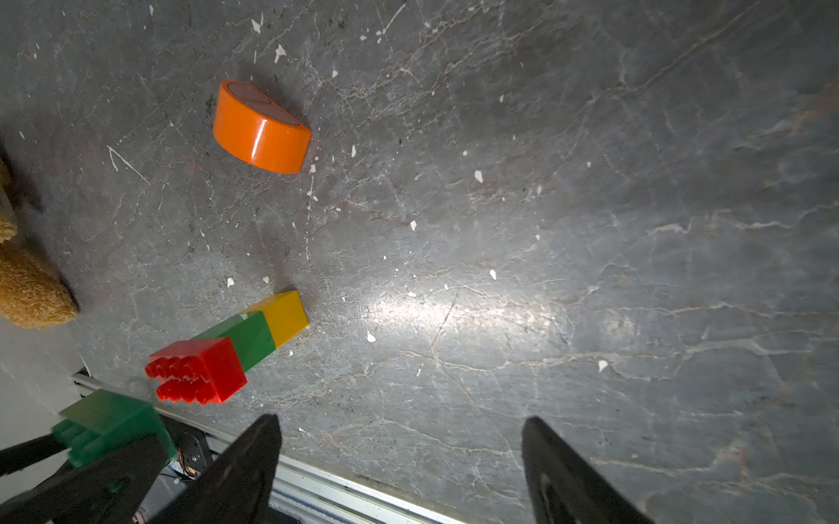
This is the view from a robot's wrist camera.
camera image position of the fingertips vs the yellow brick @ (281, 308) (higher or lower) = lower
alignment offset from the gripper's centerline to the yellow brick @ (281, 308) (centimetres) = left: 10.3; down: 5.2
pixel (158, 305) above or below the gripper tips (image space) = above
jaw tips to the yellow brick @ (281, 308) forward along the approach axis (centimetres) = 13.8
